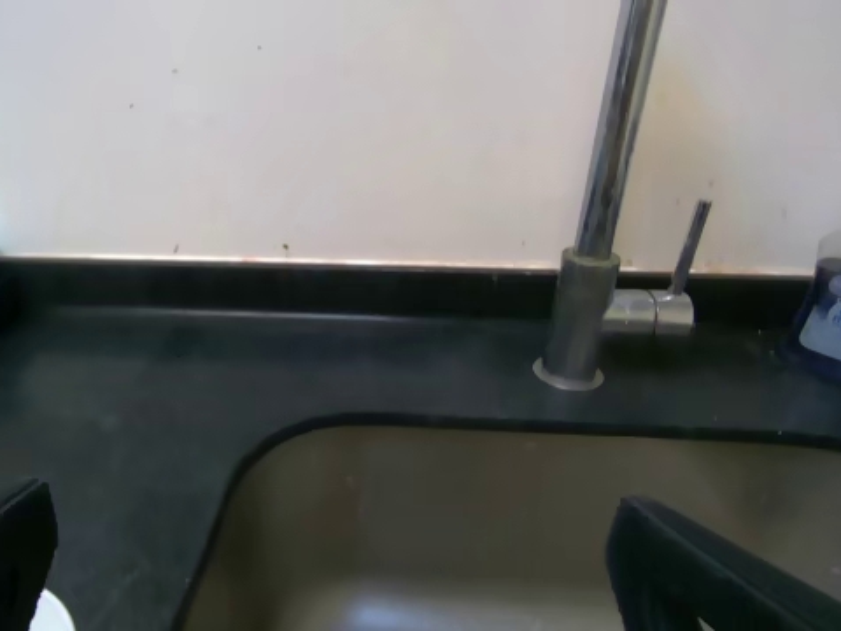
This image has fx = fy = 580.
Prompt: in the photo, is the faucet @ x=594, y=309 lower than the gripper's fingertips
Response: No.

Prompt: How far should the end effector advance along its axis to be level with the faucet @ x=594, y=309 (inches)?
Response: Approximately 10.5 in.

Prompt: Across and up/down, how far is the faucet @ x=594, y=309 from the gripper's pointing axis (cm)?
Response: Move 16.5 cm to the right and 9.9 cm down.

